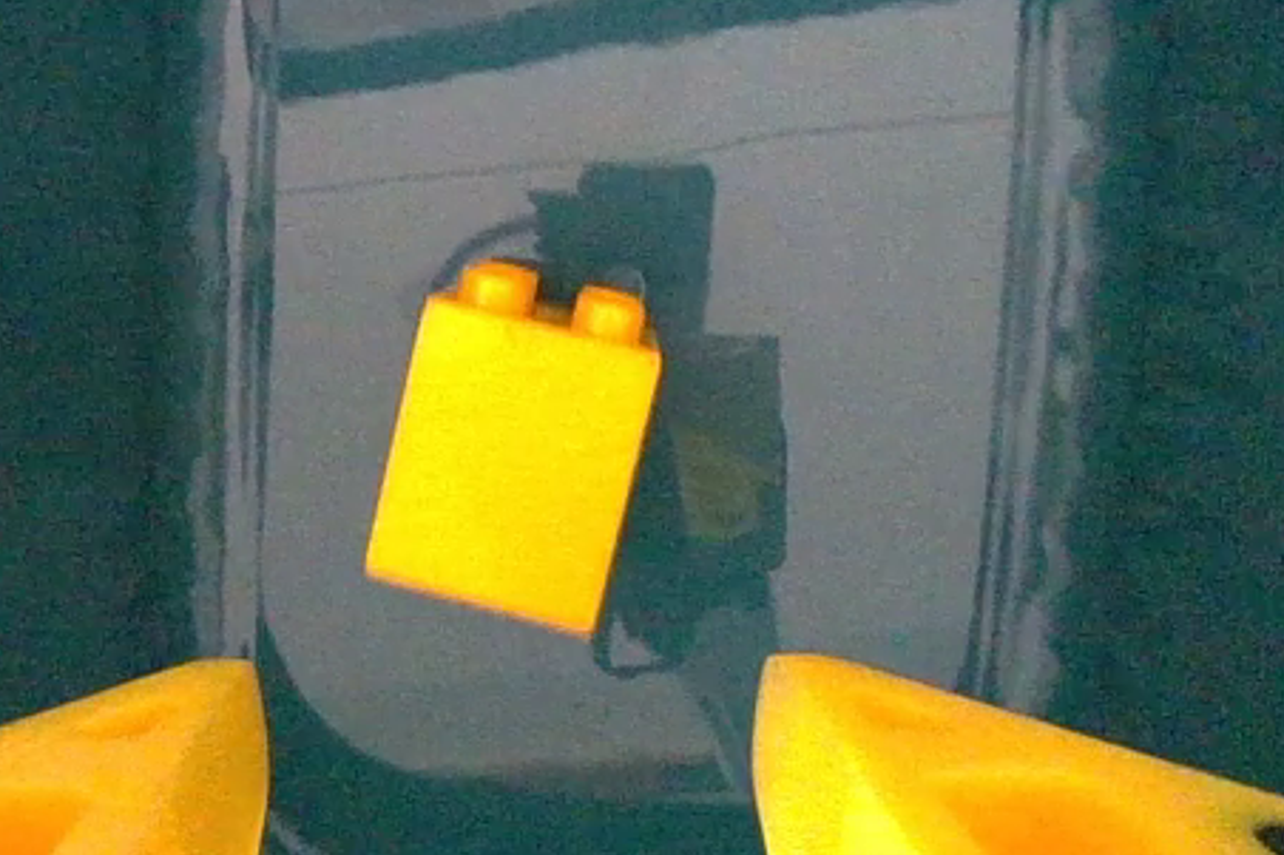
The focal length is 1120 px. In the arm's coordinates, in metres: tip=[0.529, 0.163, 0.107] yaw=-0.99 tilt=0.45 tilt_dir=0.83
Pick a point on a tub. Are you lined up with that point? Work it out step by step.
Tub: pixel (339, 322)
Spot straight below the gripper: (554, 555)
Offset right in the picture ≈ -0.037 m
Offset up in the picture ≈ 0.029 m
Picture right, in the arm's axes = (cos(yaw), sin(yaw)) = (cos(-0.99), sin(-0.99)) = (0.549, -0.836)
Picture up, in the arm's axes = (-sin(yaw), cos(yaw)) = (0.836, 0.549)
Move = offset right × picture right + offset up × picture up = -0.037 × (0.549, -0.836) + 0.029 × (0.836, 0.549) = (0.004, 0.047) m
New position = tip + move = (0.529, 0.163) + (0.004, 0.047) = (0.533, 0.210) m
Length of the move = √(0.004² + 0.047²) = 0.047 m
Lined up (within 0.02 m)? 0.047 ≥ 0.02, so no
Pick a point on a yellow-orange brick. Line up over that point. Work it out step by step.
Yellow-orange brick: pixel (518, 455)
Spot straight below the gripper: (554, 555)
Offset right in the picture ≈ -0.005 m
Offset up in the picture ≈ 0.013 m
Picture right, in the arm's axes = (cos(yaw), sin(yaw)) = (cos(-0.99), sin(-0.99)) = (0.549, -0.836)
Picture up, in the arm's axes = (-sin(yaw), cos(yaw)) = (0.836, 0.549)
Move = offset right × picture right + offset up × picture up = -0.005 × (0.549, -0.836) + 0.013 × (0.836, 0.549) = (0.008, 0.011) m
New position = tip + move = (0.529, 0.163) + (0.008, 0.011) = (0.537, 0.174) m
Length of the move = √(0.008² + 0.011²) = 0.014 m
Lined up already (within 0.02 m)? 0.014 < 0.02, so yes
